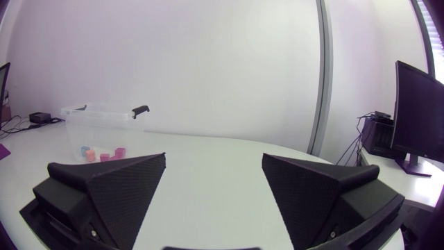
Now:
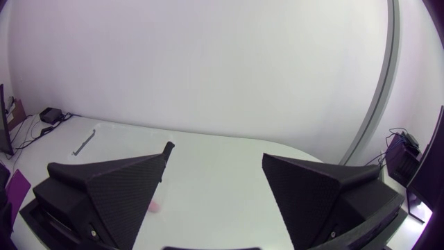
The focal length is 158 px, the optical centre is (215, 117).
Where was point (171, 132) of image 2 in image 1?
[149, 134]
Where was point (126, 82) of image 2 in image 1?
[114, 88]
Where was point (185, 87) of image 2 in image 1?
[161, 90]
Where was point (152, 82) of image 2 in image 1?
[135, 87]
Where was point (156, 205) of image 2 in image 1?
hidden
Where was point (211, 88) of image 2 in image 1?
[181, 90]
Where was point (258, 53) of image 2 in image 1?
[216, 60]
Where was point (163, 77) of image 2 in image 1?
[144, 82]
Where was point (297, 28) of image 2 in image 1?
[244, 39]
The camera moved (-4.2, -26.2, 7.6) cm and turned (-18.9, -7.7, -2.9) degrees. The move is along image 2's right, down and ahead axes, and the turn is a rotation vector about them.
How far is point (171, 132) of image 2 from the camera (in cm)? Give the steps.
In image 1: (149, 134)
Lens distortion: too large to triangulate
Depth by eye: about 70.0 cm
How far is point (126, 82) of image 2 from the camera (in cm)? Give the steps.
In image 1: (114, 88)
Lens distortion: too large to triangulate
Depth by eye: about 60.6 cm
